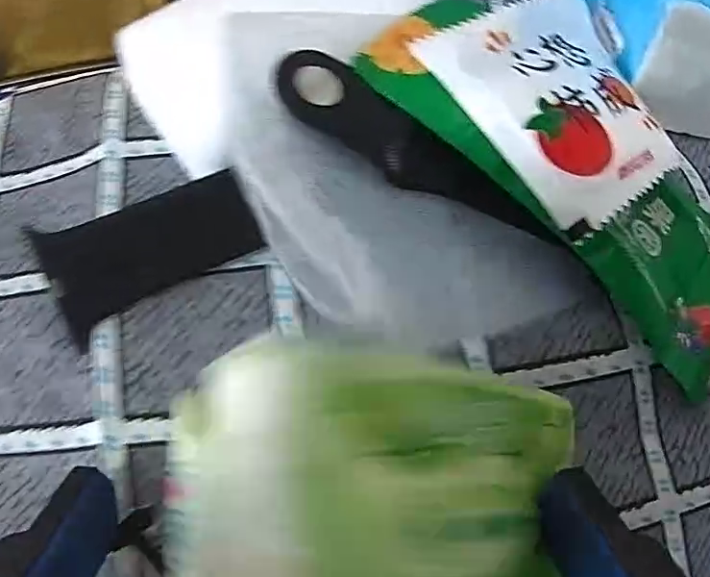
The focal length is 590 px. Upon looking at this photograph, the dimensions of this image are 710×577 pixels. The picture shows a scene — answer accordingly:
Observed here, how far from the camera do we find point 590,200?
0.125 m

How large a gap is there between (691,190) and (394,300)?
104 millimetres

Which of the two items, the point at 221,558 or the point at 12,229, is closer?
the point at 221,558

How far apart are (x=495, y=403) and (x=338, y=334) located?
0.158 feet

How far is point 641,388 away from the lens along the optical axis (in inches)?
5.39

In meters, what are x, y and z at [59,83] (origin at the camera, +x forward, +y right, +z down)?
(0.168, -0.096, -0.069)

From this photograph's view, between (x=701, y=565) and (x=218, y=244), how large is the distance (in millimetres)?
145

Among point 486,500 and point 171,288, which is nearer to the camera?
point 486,500

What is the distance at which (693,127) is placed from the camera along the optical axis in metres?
0.171

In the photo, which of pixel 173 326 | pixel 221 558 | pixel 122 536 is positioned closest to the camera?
pixel 221 558

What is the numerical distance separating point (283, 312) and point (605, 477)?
0.087 m

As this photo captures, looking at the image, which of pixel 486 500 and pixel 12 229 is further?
pixel 12 229

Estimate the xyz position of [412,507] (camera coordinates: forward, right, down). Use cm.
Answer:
(8.6, 0.9, 3.3)

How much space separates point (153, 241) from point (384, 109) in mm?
61

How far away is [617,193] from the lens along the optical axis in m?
0.127

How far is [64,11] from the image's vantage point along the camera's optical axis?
14.8 centimetres

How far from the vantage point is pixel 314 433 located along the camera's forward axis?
85 mm

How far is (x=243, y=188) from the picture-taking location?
130 millimetres

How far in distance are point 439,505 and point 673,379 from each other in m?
0.087

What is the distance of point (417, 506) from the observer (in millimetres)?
86

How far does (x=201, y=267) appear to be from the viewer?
0.447ft

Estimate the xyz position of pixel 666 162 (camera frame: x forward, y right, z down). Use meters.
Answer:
(0.138, 0.082, -0.034)

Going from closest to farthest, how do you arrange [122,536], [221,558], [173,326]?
[221,558] < [122,536] < [173,326]
